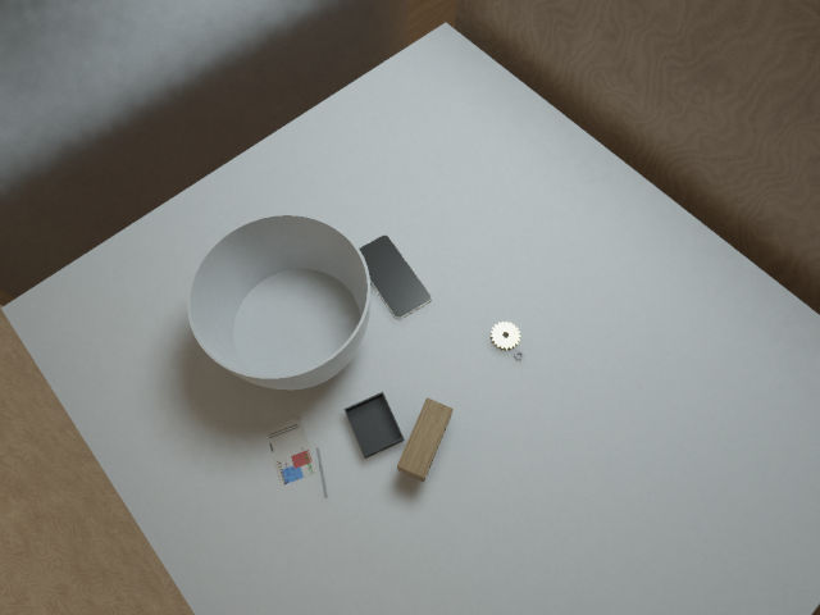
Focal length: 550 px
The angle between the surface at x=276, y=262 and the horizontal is 76 degrees.
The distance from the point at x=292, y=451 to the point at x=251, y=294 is 26 centimetres.
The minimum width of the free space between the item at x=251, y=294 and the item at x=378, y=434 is 5 centimetres.
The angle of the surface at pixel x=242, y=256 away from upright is 9 degrees.
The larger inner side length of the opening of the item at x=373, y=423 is 7 centimetres.
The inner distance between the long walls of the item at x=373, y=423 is 6 centimetres.
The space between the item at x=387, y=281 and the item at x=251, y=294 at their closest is 3 centimetres.
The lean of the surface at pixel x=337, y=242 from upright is 5 degrees.
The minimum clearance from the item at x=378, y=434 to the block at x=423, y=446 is 1 centimetre.
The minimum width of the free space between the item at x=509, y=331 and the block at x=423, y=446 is 13 centimetres.
